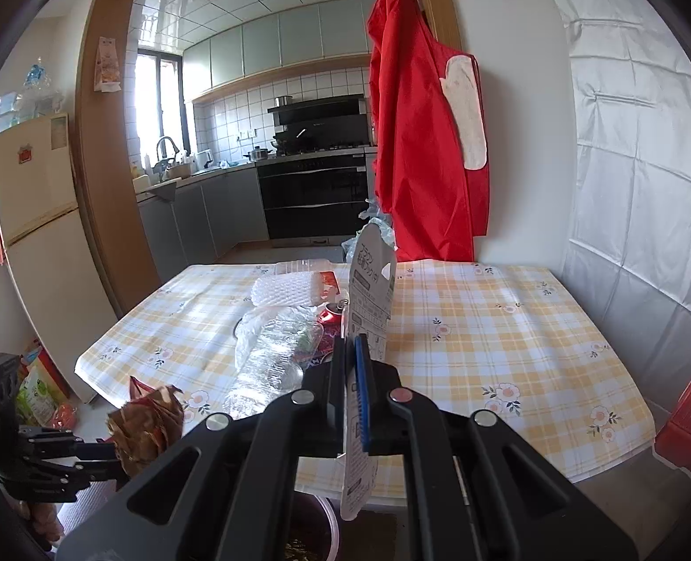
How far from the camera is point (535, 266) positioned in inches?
25.43

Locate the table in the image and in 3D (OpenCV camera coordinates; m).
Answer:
[502,339], at (0.282, 0.107, 0.424)

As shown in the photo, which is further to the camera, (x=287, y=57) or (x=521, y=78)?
(x=287, y=57)

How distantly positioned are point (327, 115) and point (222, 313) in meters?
2.219

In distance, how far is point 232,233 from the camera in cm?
225.5

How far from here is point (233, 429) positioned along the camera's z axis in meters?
0.063

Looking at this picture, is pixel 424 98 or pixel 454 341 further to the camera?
pixel 424 98

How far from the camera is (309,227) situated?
2236mm

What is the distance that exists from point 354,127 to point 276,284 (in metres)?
2.192

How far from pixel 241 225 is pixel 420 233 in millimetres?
1998

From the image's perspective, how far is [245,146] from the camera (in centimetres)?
246.9

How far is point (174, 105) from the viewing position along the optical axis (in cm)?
198.2

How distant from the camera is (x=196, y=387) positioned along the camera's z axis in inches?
15.20

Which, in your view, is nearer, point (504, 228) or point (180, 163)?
point (504, 228)

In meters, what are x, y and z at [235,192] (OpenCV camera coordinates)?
(-0.959, -0.763, 2.145)

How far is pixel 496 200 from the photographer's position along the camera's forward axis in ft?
1.961

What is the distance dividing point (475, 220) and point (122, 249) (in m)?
1.526

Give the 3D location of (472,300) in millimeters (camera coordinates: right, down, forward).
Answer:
(275, 43, 543)
